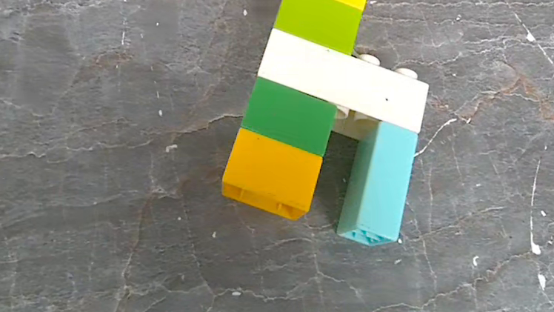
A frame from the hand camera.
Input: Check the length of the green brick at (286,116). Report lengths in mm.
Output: My estimate is 31 millimetres.
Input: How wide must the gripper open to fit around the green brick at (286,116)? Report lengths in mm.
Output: 19 millimetres, roughly.
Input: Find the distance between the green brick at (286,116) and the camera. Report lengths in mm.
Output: Around 179 millimetres.
